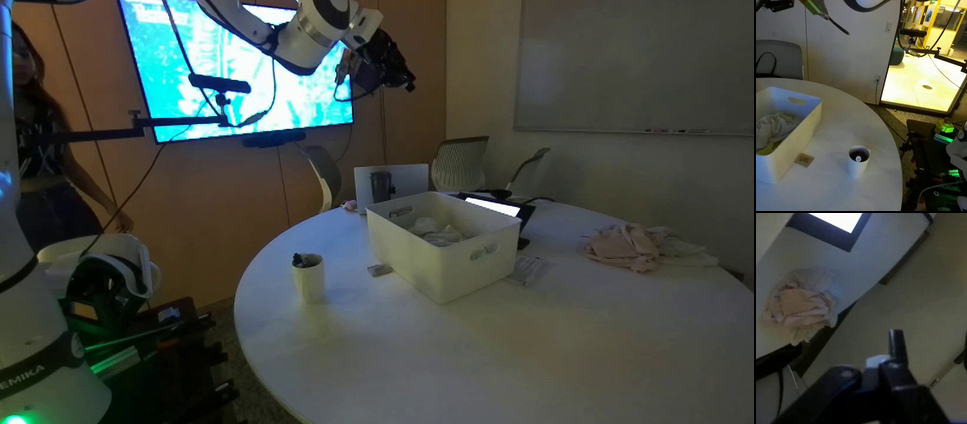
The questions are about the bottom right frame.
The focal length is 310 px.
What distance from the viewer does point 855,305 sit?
7.849ft

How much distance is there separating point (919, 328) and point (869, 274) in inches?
42.35

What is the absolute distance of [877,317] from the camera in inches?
89.57

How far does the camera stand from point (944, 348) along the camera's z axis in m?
1.963

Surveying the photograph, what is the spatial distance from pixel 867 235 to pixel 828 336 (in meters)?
1.718

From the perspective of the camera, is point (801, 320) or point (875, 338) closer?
point (801, 320)

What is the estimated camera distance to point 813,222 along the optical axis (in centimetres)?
66.8

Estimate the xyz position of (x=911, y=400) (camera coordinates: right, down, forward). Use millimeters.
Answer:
(15, 25, 97)

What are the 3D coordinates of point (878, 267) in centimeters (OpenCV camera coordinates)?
(5.9, -17.8, 107.2)

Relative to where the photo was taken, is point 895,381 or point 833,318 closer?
point 895,381

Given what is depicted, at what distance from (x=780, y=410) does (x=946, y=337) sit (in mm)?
1121

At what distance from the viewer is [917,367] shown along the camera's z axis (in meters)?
2.087

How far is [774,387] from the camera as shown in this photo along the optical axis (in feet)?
4.196

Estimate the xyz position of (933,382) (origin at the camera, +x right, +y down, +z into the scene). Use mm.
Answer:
(470, 416, 2008)

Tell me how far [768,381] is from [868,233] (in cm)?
73.6

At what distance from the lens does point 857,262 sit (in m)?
0.979

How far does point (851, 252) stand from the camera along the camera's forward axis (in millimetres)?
927

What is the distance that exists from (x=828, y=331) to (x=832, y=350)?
0.157 metres

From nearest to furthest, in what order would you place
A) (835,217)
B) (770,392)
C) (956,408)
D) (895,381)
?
(895,381) < (835,217) < (770,392) < (956,408)

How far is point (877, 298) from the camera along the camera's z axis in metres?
2.270

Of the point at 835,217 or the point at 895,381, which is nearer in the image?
the point at 895,381

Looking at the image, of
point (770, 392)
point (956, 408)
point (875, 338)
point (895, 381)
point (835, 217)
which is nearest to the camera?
point (895, 381)

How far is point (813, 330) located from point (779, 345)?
0.127 m
